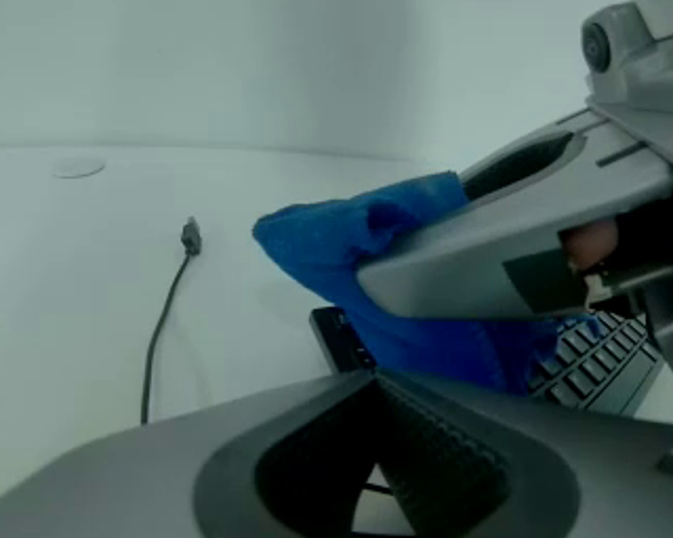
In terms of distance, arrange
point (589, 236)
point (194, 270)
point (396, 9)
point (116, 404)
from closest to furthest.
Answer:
point (589, 236) < point (116, 404) < point (194, 270) < point (396, 9)

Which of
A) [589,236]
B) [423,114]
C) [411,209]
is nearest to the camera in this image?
[589,236]

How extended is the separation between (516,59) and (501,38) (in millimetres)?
61

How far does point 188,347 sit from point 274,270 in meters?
0.080

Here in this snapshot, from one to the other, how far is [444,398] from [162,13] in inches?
17.52

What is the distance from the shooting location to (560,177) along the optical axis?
0.065 m

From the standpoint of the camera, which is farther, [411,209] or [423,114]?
[423,114]

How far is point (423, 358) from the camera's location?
0.117m

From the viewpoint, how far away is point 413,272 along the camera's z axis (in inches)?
3.46

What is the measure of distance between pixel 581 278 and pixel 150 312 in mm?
188

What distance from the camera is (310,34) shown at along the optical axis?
13.62 inches

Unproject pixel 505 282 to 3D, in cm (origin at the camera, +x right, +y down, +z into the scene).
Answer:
(4.1, 0.4, 7.2)

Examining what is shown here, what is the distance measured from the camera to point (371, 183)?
15.44 inches

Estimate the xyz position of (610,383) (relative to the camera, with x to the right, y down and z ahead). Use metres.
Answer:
(0.147, 0.070, 0.137)

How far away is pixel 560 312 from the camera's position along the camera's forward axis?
0.224ft

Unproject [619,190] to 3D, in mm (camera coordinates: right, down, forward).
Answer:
(57, -14, 48)

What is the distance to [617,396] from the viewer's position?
130mm

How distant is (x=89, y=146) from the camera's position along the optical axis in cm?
33.1

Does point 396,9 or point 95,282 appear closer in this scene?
point 95,282

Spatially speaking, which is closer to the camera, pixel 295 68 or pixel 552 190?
pixel 552 190

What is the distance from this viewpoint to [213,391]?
5.37 inches

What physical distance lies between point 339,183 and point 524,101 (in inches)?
18.79

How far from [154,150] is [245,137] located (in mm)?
118
